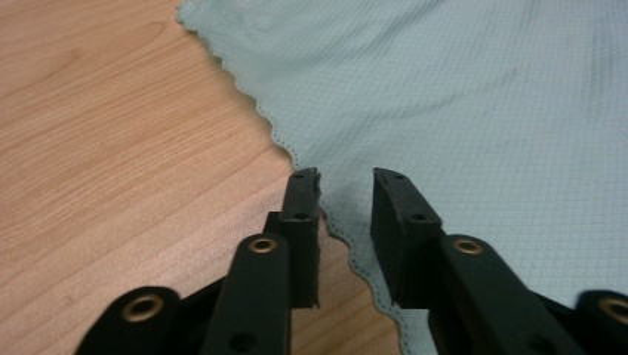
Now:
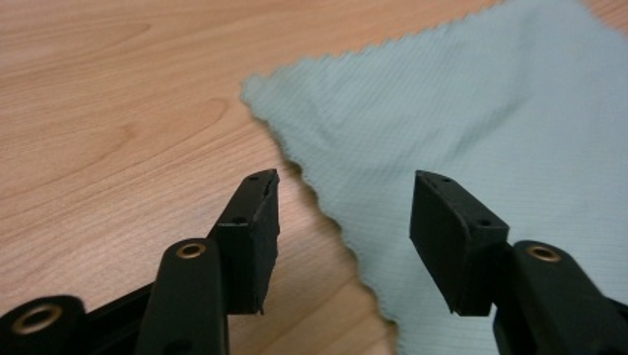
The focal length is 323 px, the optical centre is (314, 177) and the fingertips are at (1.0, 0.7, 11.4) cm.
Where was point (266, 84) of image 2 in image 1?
[200, 5]
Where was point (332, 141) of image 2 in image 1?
[259, 42]
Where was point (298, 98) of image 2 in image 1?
[228, 11]
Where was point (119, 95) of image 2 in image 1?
[67, 28]
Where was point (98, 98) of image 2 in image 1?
[49, 32]
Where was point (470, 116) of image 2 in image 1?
[400, 9]
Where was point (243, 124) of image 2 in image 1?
[177, 39]
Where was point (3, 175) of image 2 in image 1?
out of view
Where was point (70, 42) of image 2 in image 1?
out of view
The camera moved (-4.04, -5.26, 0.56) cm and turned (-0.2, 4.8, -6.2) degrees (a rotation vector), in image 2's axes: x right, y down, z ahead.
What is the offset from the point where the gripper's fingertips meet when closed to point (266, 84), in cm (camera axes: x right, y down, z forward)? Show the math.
Match in image 1: (200, 5)
Lens distortion: small
With the camera's turn undone = (200, 5) rotated by (0.2, -4.8, 6.2) degrees = (189, -15)
Disparity in y = -15 − 84 = -99 px
Pixels from centre = -15 − 177 = -192 px
Depth = (focal length × move down − pixels from centre × move ahead) ÷ disparity = (323 × (-5.26) − (-192) × 0.56) ÷ (-99) = (-1698.98 − (-107.52)) ÷ (-99) = -1591.46 ÷ (-99) = 16.1 cm
Right of the camera = (x − centre x) × depth ÷ focal length = (266 − 314) × 16.1 ÷ 323 = -2.4 cm
Down from the camera = (y − centre y) × depth ÷ focal length = (84 − 177) × 16.1 ÷ 323 = -4.6 cm
Offset = (right, down, depth) − fingertips = (-2.4, -4.6, 16.1) − (1.0, 0.7, 11.4) = (-3.4, -5.3, 4.7) cm
Would closing now pinch that exact spot? no
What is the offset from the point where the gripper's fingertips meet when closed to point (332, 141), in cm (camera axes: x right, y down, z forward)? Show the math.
Match in image 1: (259, 42)
Lens distortion: small
With the camera's turn undone = (259, 42) rotated by (0.2, -4.8, 6.2) degrees = (246, 32)
Disparity in y = 32 − 141 = -109 px
Pixels from centre = 32 − 177 = -145 px
Depth = (focal length × move down − pixels from centre × move ahead) ÷ disparity = (323 × (-5.26) − (-145) × 0.56) ÷ (-109) = (-1698.98 − (-81.2)) ÷ (-109) = -1617.78 ÷ (-109) = 14.8 cm
Right of the camera = (x − centre x) × depth ÷ focal length = (332 − 314) × 14.8 ÷ 323 = 0.8 cm
Down from the camera = (y − centre y) × depth ÷ focal length = (141 − 177) × 14.8 ÷ 323 = -1.6 cm
Offset = (right, down, depth) − fingertips = (0.8, -1.6, 14.8) − (1.0, 0.7, 11.4) = (-0.2, -2.3, 3.4) cm
Would closing now pinch that exact spot? no
